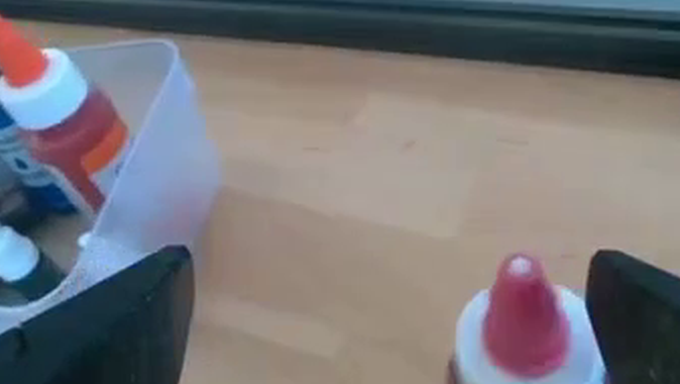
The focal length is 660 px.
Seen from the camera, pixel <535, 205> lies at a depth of 255 mm.
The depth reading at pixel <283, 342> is 244 mm.
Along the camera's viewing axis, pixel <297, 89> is 333 mm out.
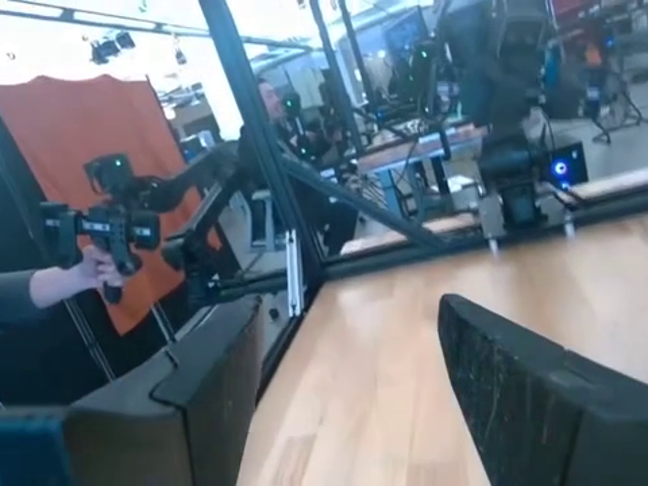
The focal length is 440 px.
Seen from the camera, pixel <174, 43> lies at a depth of 3412 mm.
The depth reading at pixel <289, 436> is 439 mm.
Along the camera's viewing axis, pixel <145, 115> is 2789 mm out.
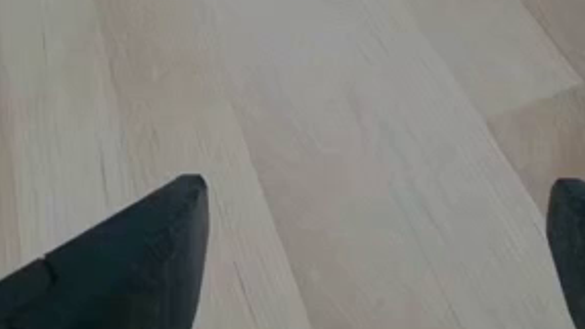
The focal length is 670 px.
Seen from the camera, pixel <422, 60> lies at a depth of 284 mm.
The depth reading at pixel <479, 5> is 297 mm.
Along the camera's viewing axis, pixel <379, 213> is 250 mm out.
